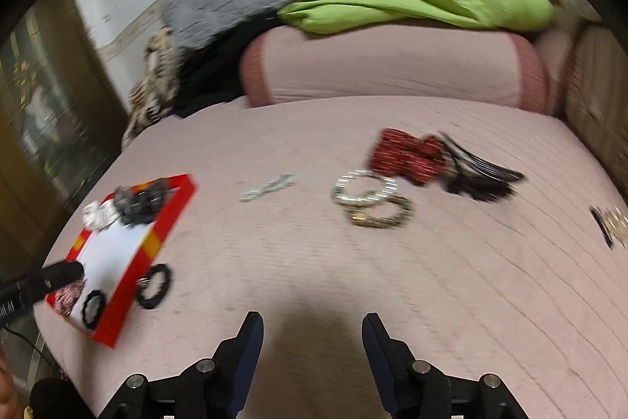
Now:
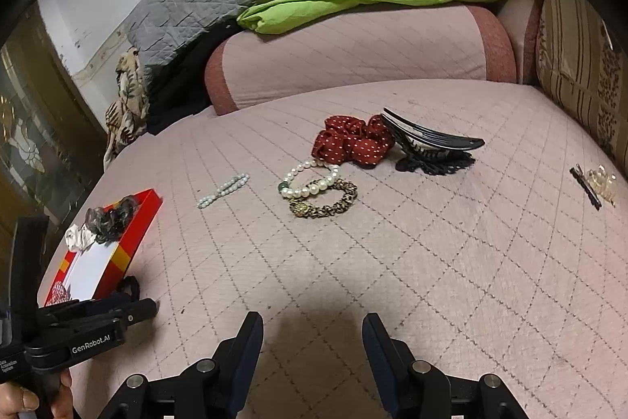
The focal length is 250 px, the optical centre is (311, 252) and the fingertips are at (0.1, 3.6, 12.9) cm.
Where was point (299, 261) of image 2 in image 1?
[360, 269]
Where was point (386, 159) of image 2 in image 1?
[436, 179]
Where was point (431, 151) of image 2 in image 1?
[478, 177]
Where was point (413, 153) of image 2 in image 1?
[461, 177]
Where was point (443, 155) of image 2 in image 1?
[486, 183]
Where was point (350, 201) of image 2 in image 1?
[406, 216]
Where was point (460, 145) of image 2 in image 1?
[504, 177]
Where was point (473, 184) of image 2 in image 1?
[512, 214]
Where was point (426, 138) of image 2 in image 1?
[475, 165]
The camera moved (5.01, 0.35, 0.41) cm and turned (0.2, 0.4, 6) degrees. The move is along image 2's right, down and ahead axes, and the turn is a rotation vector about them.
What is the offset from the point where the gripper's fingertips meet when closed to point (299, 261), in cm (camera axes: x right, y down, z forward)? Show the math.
Same point in image 1: (360, 269)
Lens distortion: small
Without the rotation = (360, 269) rotated by (-0.2, -0.4, -6) degrees = (360, 265)
Parallax in x = 360 − 299 = 61 px
Pixels from centre = 360 − 311 = 49 px
Depth = (focal length × move right − pixels from centre × move ahead) / parallax = (250 × 5.01 − 49 × 0.41) / 61 = (1252.5 − 20.09) / 61 = 1232.41 / 61 = 20.2 cm
Right of the camera = (x − centre x) × depth / focal length = (299 − 311) × 20.2 / 250 = -1.0 cm
Down from the camera = (y − centre y) × depth / focal length = (261 − 252) × 20.2 / 250 = 0.7 cm
Offset = (right, down, depth) − fingertips = (-1.0, 0.7, 20.2) − (0.1, 3.6, 12.9) = (-1.1, -2.9, 7.3) cm
Between the fingers? no
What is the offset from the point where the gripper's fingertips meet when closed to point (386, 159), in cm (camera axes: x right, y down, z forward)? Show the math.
Same point in image 1: (436, 179)
Lens distortion: too large to triangulate
Depth by eye ≈ 25.2 cm
Right of the camera ≈ 8.2 cm
Down from the camera ≈ -10.3 cm
Offset = (right, down, depth) − fingertips = (8.2, -10.3, 25.2) − (0.1, 3.6, 12.9) = (8.1, -13.9, 12.3) cm
Between the fingers? no
